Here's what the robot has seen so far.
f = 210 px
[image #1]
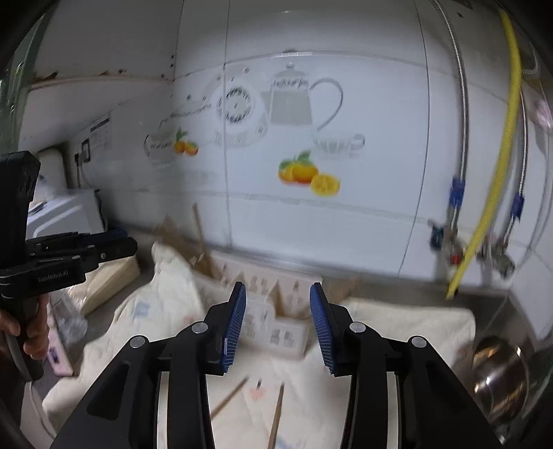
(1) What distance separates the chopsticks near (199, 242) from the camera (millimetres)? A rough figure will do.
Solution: About 459 millimetres
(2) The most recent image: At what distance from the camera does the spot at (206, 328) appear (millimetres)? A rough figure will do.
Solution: About 75 millimetres
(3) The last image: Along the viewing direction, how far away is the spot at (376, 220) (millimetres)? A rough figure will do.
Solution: About 314 millimetres
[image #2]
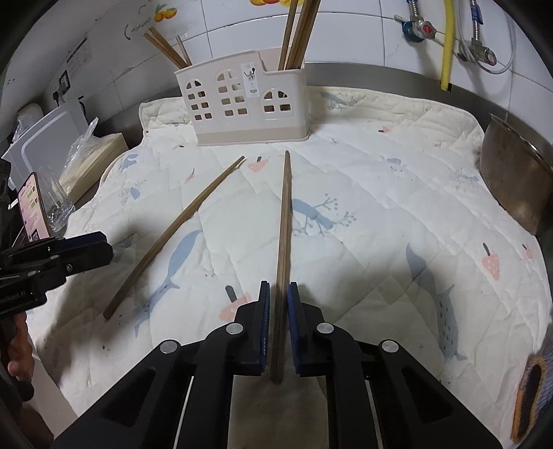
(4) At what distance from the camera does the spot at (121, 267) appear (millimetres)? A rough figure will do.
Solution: About 166 millimetres
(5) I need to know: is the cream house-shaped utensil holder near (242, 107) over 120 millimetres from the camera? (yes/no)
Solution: Yes
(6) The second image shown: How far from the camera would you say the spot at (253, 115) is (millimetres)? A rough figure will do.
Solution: About 266 millimetres
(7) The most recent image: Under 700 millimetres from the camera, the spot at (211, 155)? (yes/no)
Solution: Yes
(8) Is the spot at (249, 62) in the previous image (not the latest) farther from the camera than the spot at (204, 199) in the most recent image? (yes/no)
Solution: Yes
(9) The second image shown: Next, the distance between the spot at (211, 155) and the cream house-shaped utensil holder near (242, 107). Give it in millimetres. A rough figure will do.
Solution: About 86 millimetres
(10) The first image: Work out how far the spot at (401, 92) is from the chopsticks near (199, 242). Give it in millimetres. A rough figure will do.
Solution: About 484 millimetres
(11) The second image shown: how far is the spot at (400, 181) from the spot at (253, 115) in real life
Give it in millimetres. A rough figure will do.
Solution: About 212 millimetres
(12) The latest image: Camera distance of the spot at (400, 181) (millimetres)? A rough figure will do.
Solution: About 196 millimetres
